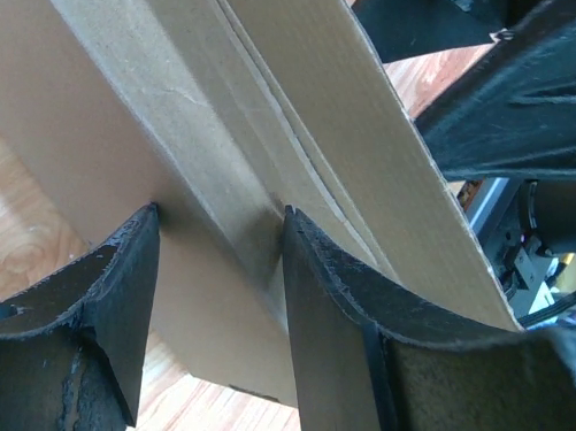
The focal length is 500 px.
Operator: Is the box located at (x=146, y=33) on the gripper's line, within 0.91 inches?
Robot: No
Operator: Along the direction of approach, how far does the box lie ahead of the tips?
Robot: 1.0 inches
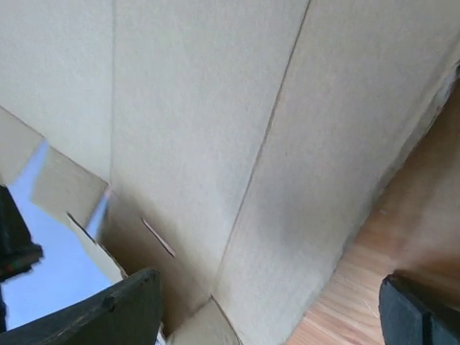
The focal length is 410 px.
Operator: Along the direction of approach, how far does the paper box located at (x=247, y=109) lie ahead of the tips?
Robot: 1.7 inches
